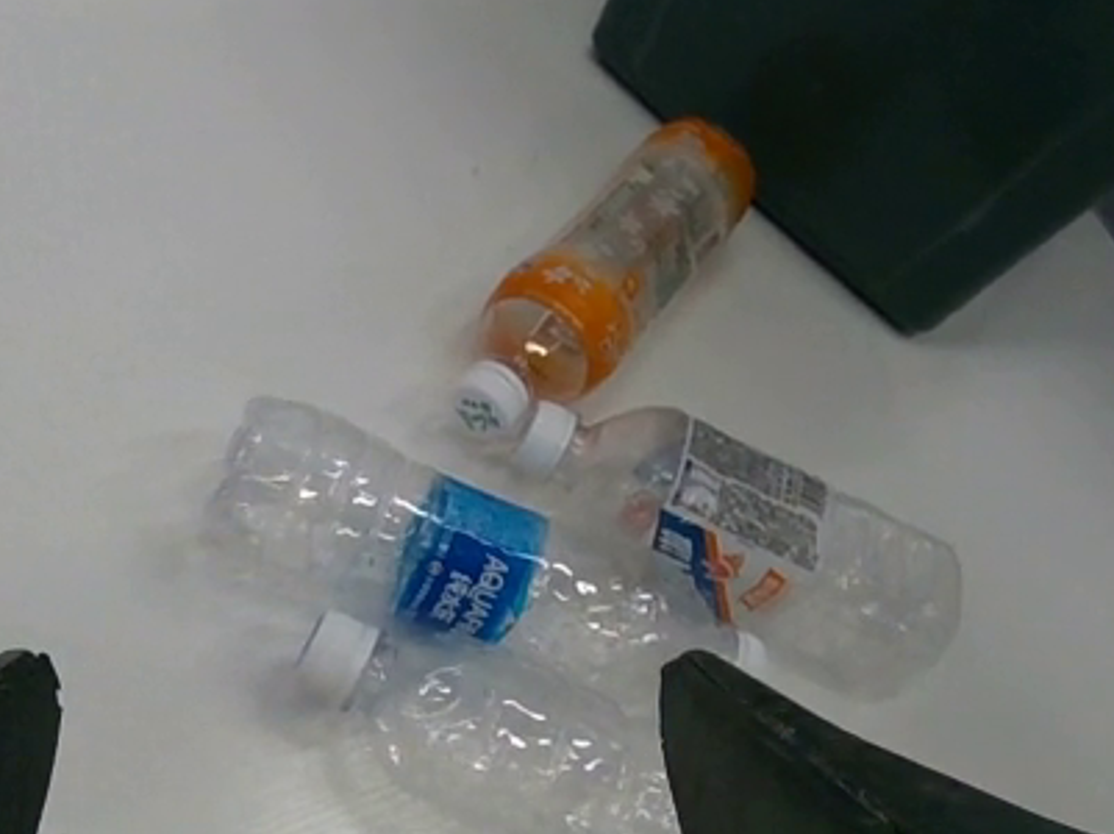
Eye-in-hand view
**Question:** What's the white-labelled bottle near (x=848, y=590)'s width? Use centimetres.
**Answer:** 6 centimetres.

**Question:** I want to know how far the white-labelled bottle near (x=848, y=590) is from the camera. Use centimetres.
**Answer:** 44 centimetres.

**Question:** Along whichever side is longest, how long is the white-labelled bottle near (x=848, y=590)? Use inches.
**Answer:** 8 inches.

